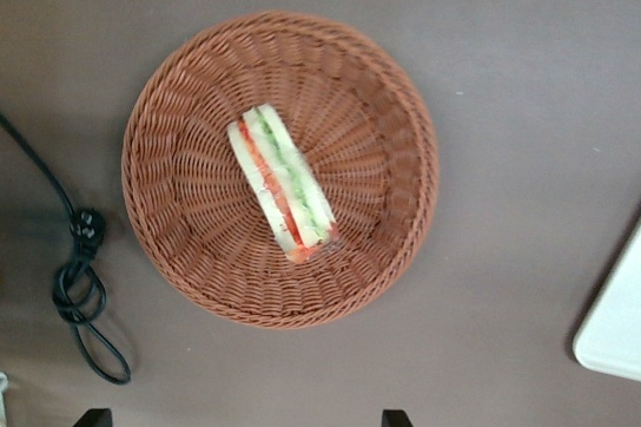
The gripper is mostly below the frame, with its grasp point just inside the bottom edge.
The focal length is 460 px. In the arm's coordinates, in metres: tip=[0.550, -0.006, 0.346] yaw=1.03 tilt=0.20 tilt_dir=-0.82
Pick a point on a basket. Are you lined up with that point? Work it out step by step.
Basket: pixel (376, 276)
Spot straight below the gripper: (283, 239)
Gap right in the image ≈ 0.089 m
Gap up in the image ≈ -0.059 m
Image right, in the arm's axes = (cos(yaw), sin(yaw)) = (cos(1.03), sin(1.03)) = (0.515, 0.857)
Image up, in the arm's axes = (-sin(yaw), cos(yaw)) = (-0.857, 0.515)
Move = gap right × image right + gap up × image up = 0.089 × (0.515, 0.857) + (-0.059) × (-0.857, 0.515) = (0.096, 0.046) m
Target = tip + move = (0.550, -0.006) + (0.096, 0.046) = (0.646, 0.040) m
Length of the move = √(0.096² + 0.046²) = 0.106 m
Lined up (within 0.02 m)? 0.106 ≥ 0.02, so no
